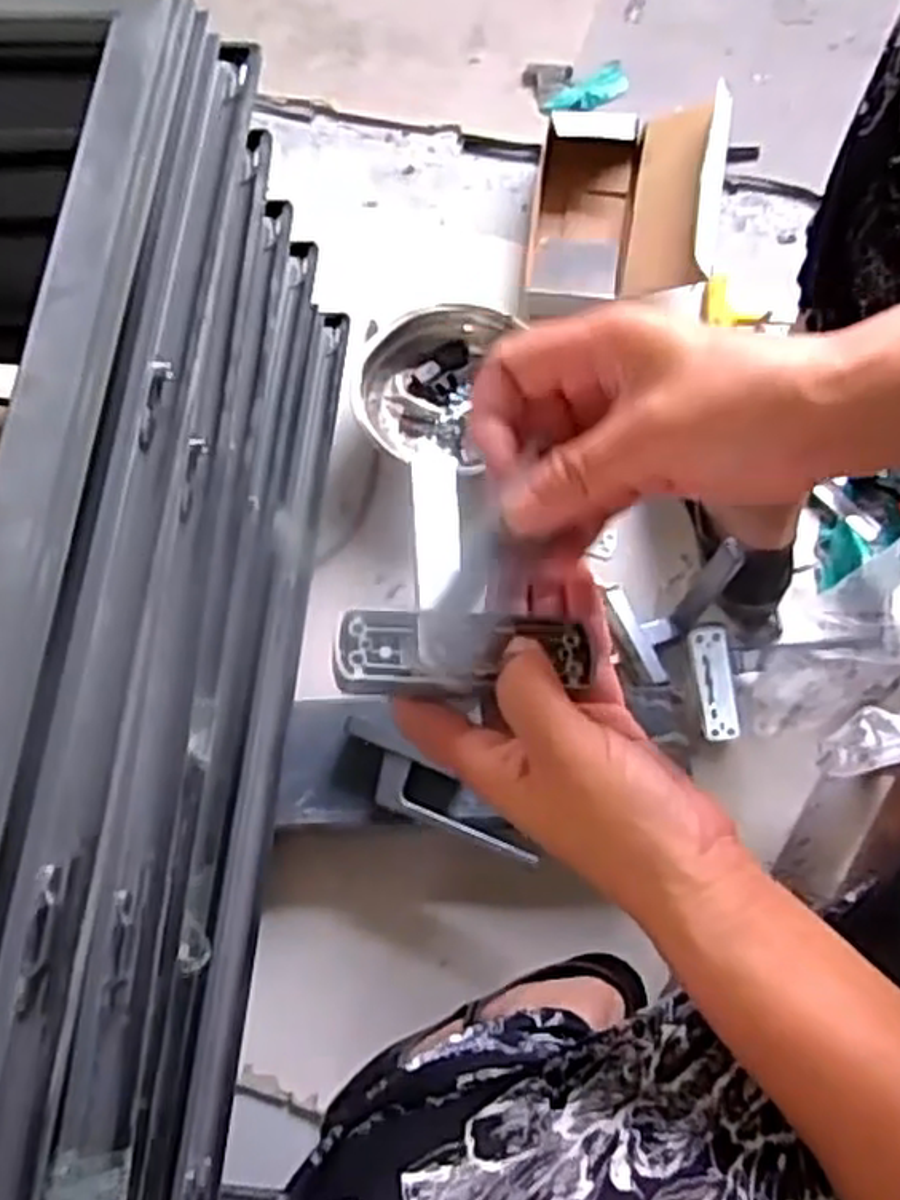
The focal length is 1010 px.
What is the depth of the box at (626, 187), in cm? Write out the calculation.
Edges: (725, 87), (523, 316)
Actual span ≈ 30.7 cm
Apparent span = √((725 - 523)² + (316 - 87)²) = 305 px
Distance = focal length × actual span / apparent span = 1010 × 30.7 / 305 = 101.7 cm
